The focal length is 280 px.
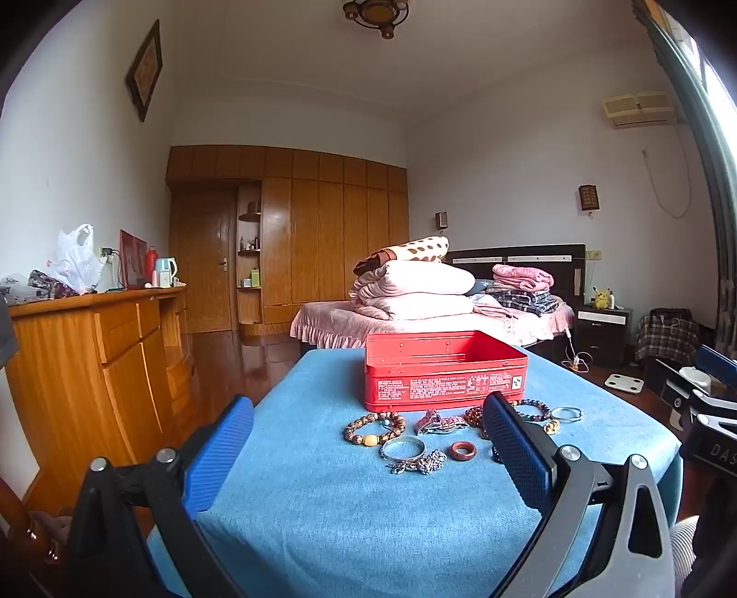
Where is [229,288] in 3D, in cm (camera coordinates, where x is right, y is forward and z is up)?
(-194.8, 361.9, 35.3)

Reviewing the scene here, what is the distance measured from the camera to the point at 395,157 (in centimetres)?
413.5

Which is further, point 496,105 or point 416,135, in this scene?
point 416,135

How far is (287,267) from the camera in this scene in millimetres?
3537

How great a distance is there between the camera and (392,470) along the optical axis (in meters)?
0.245

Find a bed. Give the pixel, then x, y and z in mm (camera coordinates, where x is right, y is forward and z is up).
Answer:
[438,323], at (355, 1428, -50)

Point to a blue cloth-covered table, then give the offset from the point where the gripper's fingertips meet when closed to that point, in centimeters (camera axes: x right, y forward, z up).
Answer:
(323, 497), offset (-4.0, 7.6, -12.5)

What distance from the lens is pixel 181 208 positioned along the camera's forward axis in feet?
10.333

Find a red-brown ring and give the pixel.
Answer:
[462,451]

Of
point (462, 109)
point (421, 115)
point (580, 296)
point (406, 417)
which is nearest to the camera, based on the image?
point (406, 417)

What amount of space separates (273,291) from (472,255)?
100.23 inches

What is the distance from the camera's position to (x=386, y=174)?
4.087 meters

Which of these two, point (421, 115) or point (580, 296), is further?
point (421, 115)

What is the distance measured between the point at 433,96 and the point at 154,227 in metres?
4.070

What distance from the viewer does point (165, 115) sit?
1.971m

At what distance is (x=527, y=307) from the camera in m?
1.812

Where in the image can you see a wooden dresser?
[92,349]

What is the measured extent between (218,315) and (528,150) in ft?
14.558

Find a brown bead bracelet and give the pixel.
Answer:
[374,428]

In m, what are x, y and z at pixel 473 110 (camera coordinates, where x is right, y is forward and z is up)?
(1.408, 2.896, 2.737)

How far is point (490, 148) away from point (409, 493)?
3710mm

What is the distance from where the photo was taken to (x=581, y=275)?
2092 millimetres

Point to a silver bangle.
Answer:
(402, 448)
